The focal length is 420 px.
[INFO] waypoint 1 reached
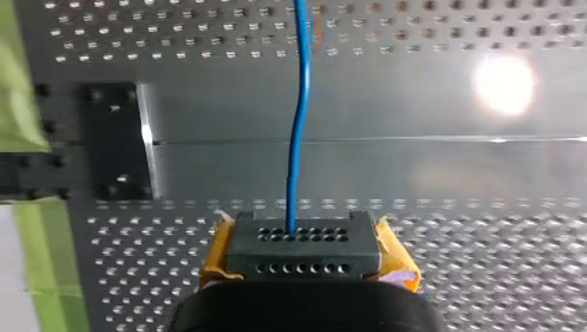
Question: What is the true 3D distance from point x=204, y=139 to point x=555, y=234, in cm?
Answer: Close to 30.4cm.

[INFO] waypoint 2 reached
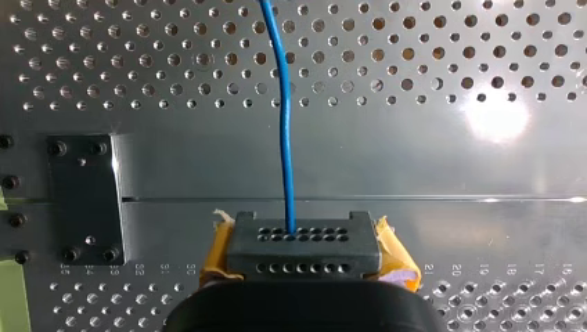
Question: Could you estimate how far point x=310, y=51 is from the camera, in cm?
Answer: Depth: 28.4cm.

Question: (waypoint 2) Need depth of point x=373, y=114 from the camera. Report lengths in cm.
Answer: Somewhere near 29.0cm.

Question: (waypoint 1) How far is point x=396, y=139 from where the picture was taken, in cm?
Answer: Roughly 33.8cm from the viewpoint.

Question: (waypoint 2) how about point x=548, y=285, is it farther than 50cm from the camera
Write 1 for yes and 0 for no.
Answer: 0

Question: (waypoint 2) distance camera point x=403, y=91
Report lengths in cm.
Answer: 28.6cm from the camera.

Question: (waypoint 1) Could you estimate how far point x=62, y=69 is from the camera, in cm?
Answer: It's roughly 34.0cm from the lens.

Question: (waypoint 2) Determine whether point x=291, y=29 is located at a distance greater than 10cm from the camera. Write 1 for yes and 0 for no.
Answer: 1

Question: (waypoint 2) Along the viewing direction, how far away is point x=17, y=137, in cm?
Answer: Depth: 30.6cm.

